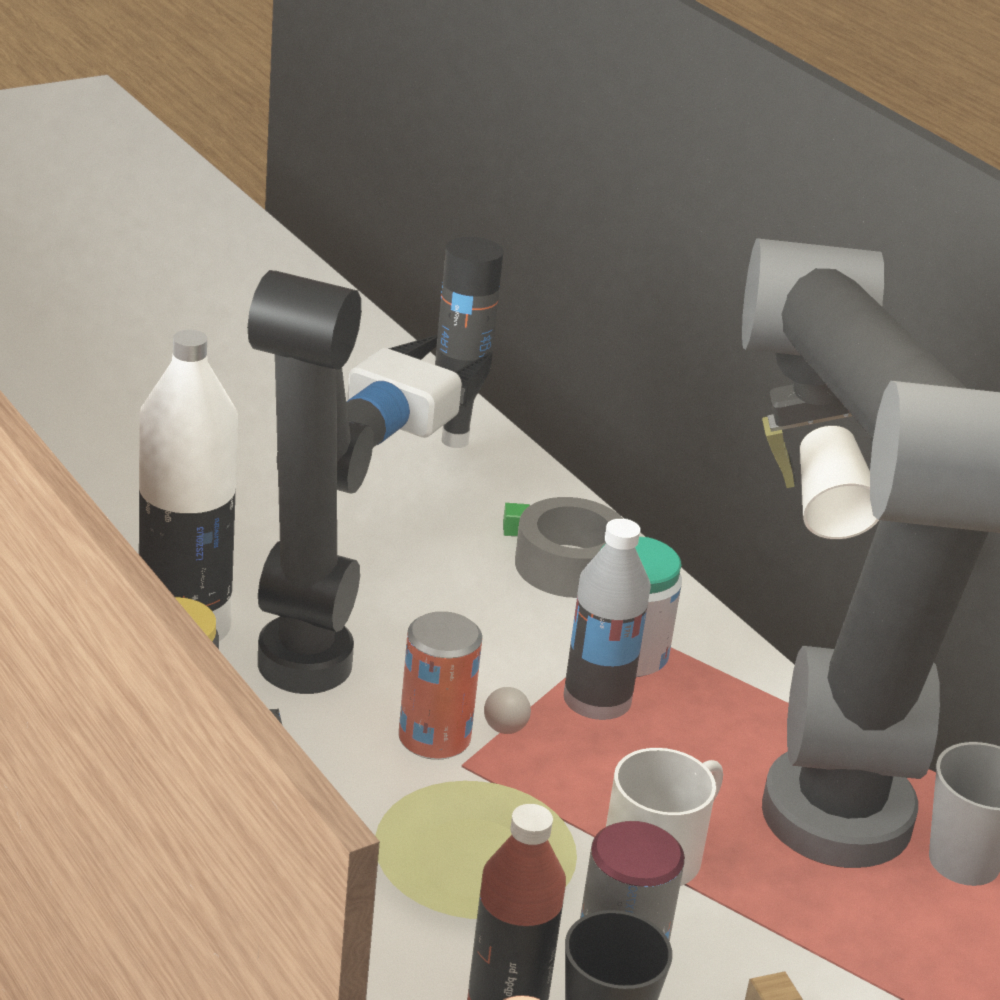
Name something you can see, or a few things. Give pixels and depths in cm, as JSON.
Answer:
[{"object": "ball", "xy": [507, 710], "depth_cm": 191.9}]

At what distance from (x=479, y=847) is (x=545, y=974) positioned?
0.208m

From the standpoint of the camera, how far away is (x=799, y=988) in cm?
171.5

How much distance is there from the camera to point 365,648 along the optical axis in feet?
6.686

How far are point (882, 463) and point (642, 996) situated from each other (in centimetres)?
42.8

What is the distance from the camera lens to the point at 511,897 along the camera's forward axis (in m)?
1.570

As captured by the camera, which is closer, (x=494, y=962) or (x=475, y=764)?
(x=494, y=962)

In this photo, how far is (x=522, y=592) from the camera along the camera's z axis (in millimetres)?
2140

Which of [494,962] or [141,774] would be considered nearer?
[141,774]

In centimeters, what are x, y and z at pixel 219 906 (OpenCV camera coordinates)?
(-18.4, 26.6, 139.7)

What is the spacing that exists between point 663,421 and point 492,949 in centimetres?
115.8

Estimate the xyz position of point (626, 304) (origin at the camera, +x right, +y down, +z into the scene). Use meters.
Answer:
(0.158, -0.244, 2.662)

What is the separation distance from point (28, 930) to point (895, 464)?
82.8 cm

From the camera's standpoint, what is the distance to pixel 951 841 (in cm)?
181.2

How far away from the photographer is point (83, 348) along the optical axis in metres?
2.466

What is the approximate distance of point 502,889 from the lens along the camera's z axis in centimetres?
157.3

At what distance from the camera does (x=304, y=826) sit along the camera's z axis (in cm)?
124.8

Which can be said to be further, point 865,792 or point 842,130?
point 842,130
